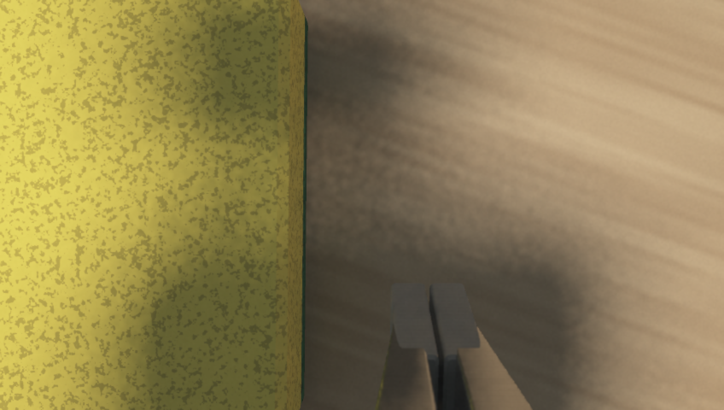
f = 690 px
What's the distance from my viewpoint to the sponge at x=153, y=204, in cm? Answer in a sentence.
The camera is separated from the sponge at x=153, y=204 by 13.4 cm.
Is it the case that pixel x=370, y=32 lies farther from the camera than pixel x=194, y=81?
Yes.
camera to pixel x=689, y=222 distance pls
(in cm) Tell me briefly.
Pixel x=689, y=222 is at a depth of 16.5 cm.
If I drew a straight line from pixel x=265, y=190 to the sponge at x=153, y=204, how long would it be, in cm? Answer in a sentence.
The segment joining pixel x=265, y=190 and the sponge at x=153, y=204 has a length of 2.2 cm.
How distant is pixel x=675, y=366 from pixel x=194, y=81, in cm? Answer in a sentence.
Pixel x=675, y=366 lies at a distance from pixel x=194, y=81 of about 12.9 cm.
From this vantage point, how far off is pixel x=265, y=190, in cm? Answer in a sentence.
The estimated depth of pixel x=265, y=190 from the camera is 13.3 cm.
Give the depth of pixel x=174, y=137 relative to the camera. (in cm) Tell me briefly.
The image puts pixel x=174, y=137 at a depth of 13.3 cm.
From where this photo was taken, how far away is pixel x=517, y=38, in cm? Answer in a sentence.
Seen from the camera, pixel x=517, y=38 lies at a depth of 16.6 cm.
